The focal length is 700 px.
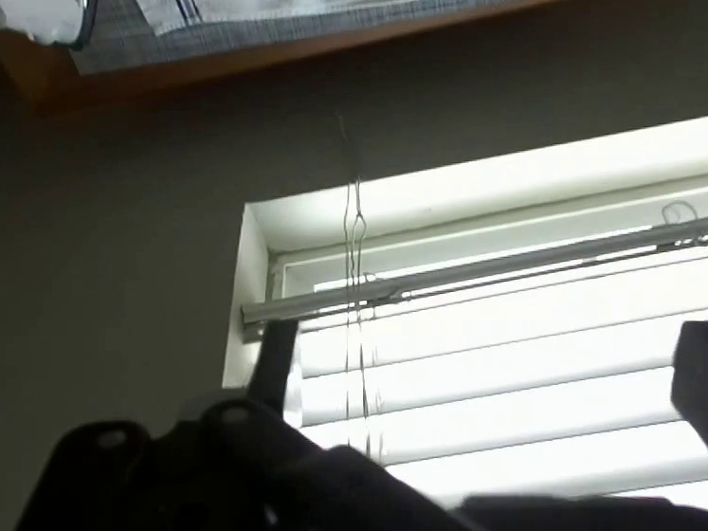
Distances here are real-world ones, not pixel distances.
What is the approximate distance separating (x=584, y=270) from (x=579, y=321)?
0.175ft

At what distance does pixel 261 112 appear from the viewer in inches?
30.11

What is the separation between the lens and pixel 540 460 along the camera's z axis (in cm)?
48.5

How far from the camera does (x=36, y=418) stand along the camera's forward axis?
1.817ft

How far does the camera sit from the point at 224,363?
554 mm

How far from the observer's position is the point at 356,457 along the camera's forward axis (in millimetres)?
96

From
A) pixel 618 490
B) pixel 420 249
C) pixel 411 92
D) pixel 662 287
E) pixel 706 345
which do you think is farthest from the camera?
pixel 411 92

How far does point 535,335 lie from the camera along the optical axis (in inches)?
21.60

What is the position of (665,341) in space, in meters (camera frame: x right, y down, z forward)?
(0.233, 0.057, 0.519)

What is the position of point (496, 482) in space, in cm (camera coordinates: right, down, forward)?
(9.8, 15.0, 48.3)

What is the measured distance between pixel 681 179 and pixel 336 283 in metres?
0.347

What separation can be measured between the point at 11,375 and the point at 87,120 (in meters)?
0.357

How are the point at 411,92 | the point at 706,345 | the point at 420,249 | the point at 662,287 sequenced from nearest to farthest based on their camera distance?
the point at 706,345
the point at 662,287
the point at 420,249
the point at 411,92

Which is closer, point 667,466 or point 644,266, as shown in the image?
point 667,466

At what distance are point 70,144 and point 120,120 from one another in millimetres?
63

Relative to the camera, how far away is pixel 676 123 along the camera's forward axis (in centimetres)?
62.9

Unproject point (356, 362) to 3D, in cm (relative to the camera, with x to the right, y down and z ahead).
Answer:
(0.2, 8.0, 57.2)

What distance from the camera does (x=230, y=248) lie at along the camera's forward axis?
0.638 m

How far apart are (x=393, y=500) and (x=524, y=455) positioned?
0.432 metres

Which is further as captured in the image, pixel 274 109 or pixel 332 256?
pixel 274 109

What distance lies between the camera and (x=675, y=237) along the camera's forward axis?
1.873 feet

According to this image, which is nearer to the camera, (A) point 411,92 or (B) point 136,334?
(B) point 136,334

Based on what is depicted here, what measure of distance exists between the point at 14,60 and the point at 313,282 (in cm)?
36.6
